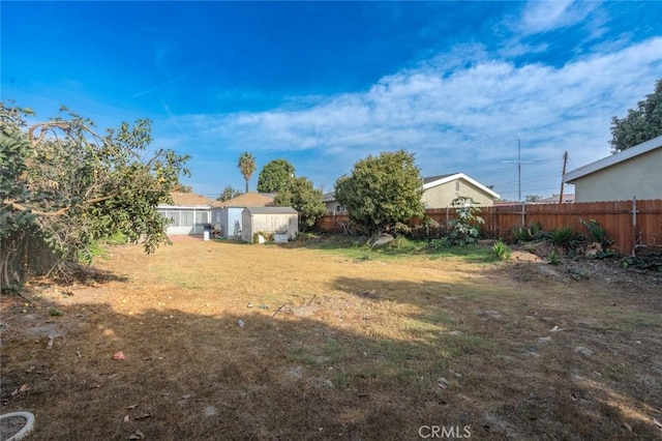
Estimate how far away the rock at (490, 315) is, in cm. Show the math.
Edges: (478, 313), (502, 316)
Actual size ≈ 38.1 cm
Apparent size = √((502 - 478)² + (316 - 313)²) = 24 px
Focal length ≈ 350 px
Depth = focal length · actual size / apparent size = 350 · 38.1 / 24 = 555.6 cm
